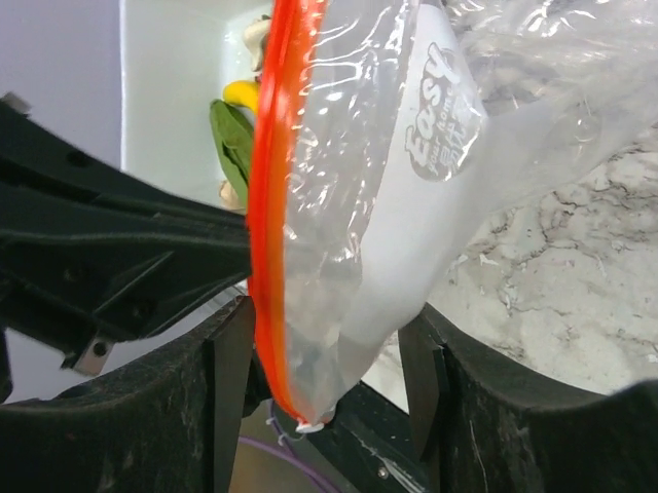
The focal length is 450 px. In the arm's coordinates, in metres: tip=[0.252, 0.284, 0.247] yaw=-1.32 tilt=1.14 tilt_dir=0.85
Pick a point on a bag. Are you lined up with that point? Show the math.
Bag: at (425, 125)
Spot straight below the gripper: (600, 268)
Gap right in the image: about 0.044 m (as if seen from straight overhead; perspective puts the point's pixel left of the landing spot)
Gap up in the image: about 0.051 m
Image right, in the arm's axes = (cos(yaw), sin(yaw)) = (cos(-1.32), sin(-1.32)) = (0.248, -0.969)
Image up, in the arm's axes = (-sin(yaw), cos(yaw)) = (0.969, 0.248)
Move = gap right * image right + gap up * image up = 0.044 * (0.248, -0.969) + 0.051 * (0.969, 0.248) = (0.060, -0.030) m
New position = tip + move = (0.252, 0.284) + (0.060, -0.030) = (0.312, 0.254) m
Distance to move = sqrt(0.060^2 + (-0.030)^2) = 0.067 m
Lined up (within 0.02 m)? 0.067 >= 0.02, so no
